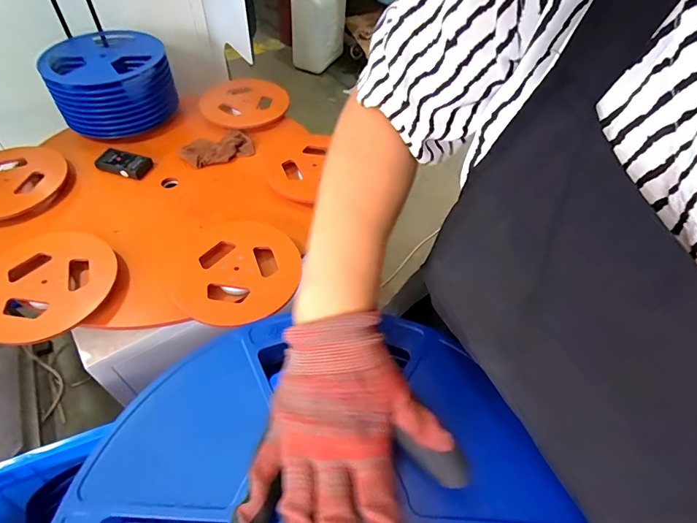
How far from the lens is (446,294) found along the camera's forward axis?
0.283 m

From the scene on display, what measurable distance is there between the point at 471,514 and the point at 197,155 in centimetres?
110.4

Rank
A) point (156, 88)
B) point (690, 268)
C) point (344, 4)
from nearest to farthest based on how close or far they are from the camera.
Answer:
point (690, 268), point (156, 88), point (344, 4)

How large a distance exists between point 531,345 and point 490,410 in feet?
0.297

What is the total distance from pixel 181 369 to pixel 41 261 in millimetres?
763

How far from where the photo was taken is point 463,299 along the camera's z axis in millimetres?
268

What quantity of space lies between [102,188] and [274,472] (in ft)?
3.457

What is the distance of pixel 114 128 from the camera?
1.157m

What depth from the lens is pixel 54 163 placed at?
1.103 metres

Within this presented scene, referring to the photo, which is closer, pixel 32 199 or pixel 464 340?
pixel 464 340

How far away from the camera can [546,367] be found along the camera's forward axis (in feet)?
0.713

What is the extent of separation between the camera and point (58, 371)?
123.9cm

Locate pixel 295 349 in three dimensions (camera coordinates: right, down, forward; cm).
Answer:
(-3.8, 6.2, 29.0)

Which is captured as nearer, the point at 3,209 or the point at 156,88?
the point at 3,209

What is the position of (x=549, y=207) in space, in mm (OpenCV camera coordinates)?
(101, -27, 211)

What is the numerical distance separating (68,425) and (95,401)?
0.299 feet

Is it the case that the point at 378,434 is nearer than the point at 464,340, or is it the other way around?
the point at 378,434

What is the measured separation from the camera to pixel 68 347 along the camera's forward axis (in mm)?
1282

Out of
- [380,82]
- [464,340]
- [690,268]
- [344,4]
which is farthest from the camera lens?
[344,4]

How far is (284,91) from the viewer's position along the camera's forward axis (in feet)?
4.307

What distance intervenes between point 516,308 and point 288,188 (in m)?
0.888

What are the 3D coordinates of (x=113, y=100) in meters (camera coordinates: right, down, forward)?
(-0.646, -0.442, 1.116)

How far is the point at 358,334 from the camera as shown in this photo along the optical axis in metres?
0.277
